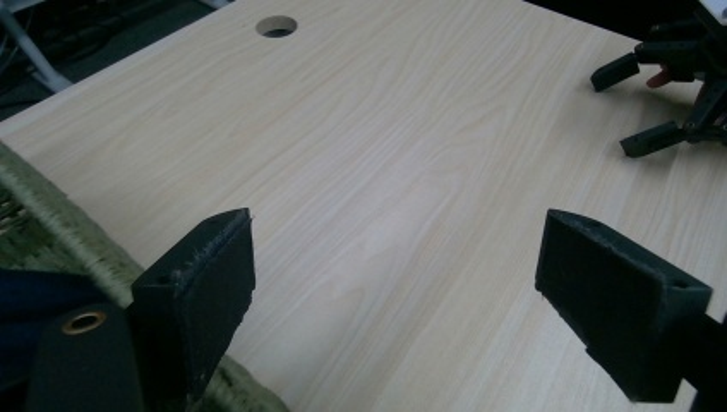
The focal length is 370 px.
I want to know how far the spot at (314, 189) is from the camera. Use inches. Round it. 12 inches
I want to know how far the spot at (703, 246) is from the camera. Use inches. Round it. 11 inches
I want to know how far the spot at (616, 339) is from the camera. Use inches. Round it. 3 inches
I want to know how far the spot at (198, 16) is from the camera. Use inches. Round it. 68 inches
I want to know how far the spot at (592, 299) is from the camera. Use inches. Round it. 3 inches
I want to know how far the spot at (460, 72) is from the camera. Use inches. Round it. 16 inches
